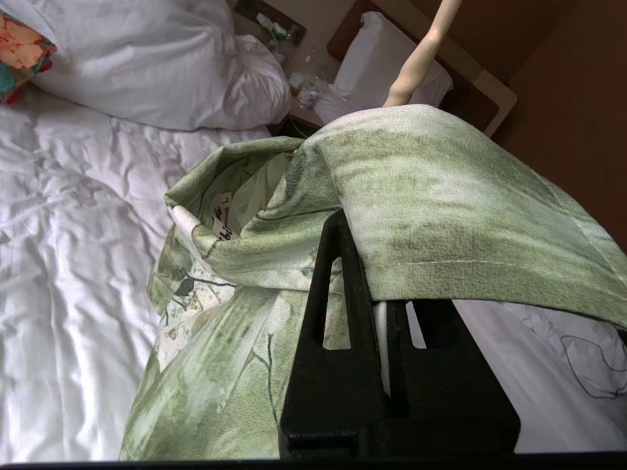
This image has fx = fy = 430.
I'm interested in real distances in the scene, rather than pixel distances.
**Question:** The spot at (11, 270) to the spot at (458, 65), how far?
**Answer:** 257.5 cm

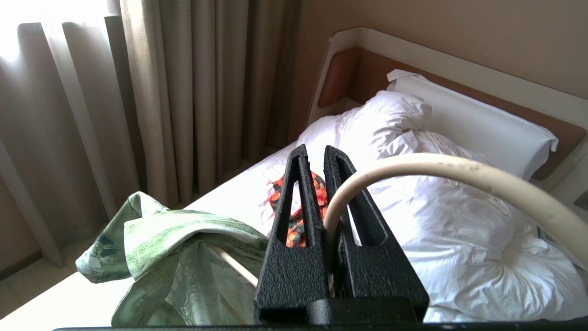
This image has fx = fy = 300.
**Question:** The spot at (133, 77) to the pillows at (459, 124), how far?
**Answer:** 158.8 cm

